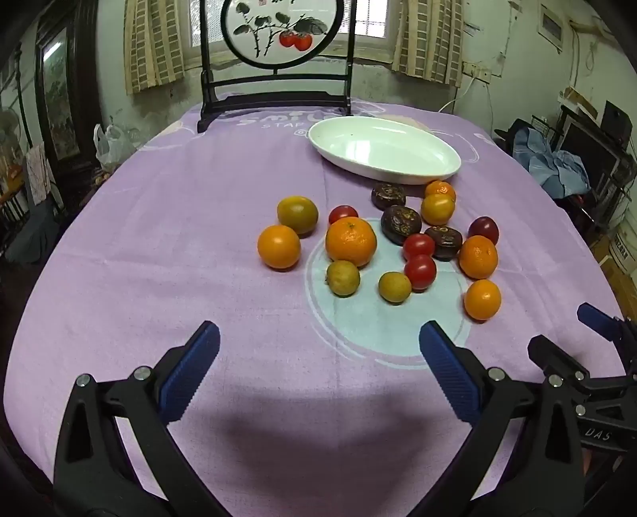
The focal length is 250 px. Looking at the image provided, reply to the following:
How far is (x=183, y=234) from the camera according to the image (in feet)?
0.792

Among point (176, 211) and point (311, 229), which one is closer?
point (311, 229)

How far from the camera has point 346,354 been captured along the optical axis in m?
0.166

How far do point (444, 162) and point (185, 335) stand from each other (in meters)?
0.439

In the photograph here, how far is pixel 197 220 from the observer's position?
257mm

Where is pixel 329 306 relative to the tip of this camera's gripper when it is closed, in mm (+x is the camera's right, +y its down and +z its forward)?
(9, 8, 64)

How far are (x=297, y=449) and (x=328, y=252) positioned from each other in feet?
0.523

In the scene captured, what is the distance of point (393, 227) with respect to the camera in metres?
0.237

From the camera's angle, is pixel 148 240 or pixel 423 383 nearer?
pixel 423 383

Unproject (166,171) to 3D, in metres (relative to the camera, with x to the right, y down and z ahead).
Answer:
(-0.248, -0.133, 0.329)

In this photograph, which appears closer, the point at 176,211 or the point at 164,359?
the point at 164,359

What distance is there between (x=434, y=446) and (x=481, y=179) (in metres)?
0.418

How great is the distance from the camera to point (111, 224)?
25.0 centimetres

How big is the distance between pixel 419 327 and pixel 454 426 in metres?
0.089

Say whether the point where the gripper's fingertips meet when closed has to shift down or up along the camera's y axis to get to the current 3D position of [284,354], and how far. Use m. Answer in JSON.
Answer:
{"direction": "down", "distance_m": 0.039}

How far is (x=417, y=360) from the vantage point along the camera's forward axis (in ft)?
0.529

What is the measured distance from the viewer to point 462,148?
43.5cm

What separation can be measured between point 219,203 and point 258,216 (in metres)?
0.059

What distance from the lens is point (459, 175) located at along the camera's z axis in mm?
361

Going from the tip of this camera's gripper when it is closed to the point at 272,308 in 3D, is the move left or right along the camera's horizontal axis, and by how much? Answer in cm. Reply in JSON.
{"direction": "left", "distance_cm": 3.6}

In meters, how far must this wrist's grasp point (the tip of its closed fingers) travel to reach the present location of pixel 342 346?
0.056

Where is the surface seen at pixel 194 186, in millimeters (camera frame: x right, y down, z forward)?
(-172, -93, 302)

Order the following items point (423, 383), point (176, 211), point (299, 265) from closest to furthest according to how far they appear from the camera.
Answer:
point (423, 383)
point (299, 265)
point (176, 211)

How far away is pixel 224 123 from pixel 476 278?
583 millimetres

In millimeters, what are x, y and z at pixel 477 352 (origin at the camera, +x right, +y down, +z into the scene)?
(134, 84, 162)

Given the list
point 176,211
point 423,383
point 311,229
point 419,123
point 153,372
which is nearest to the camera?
point 153,372

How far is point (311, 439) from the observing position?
0.123 metres
